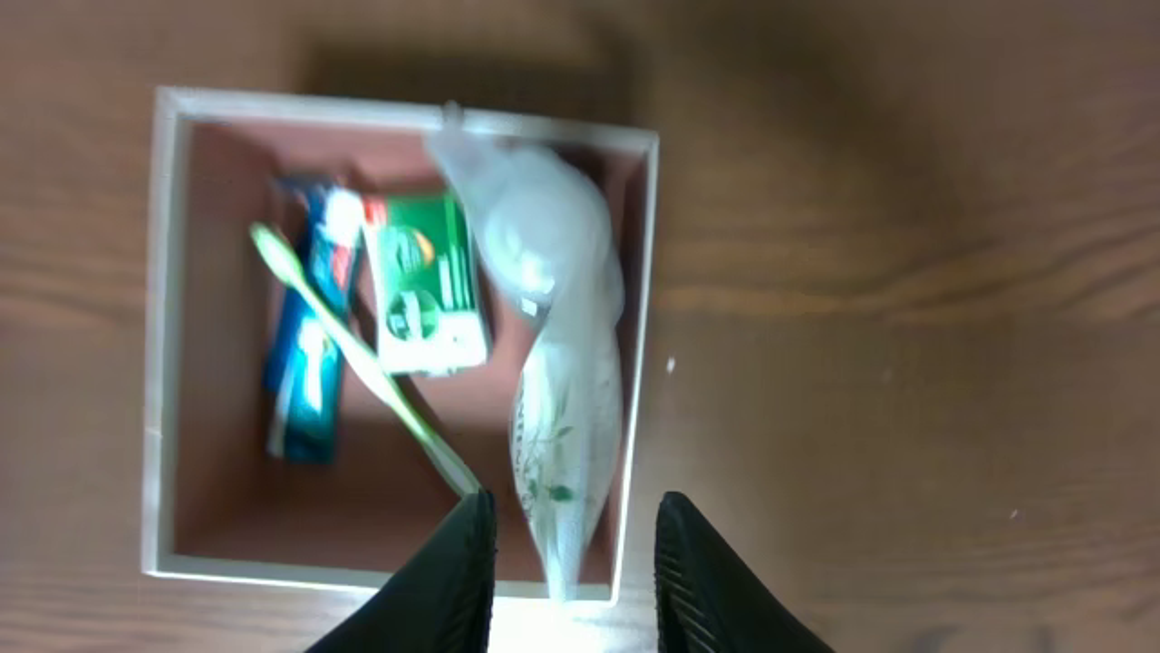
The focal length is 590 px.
Does the green soap pack fit in 0.93 in of space side to side?

No.

I'd like the distance from the camera to the green soap pack. Use inches. Leave out the unit.

11.4

Could you tell me how long the green soap pack is in the real world? Use inches. Leave out the unit.

3.5

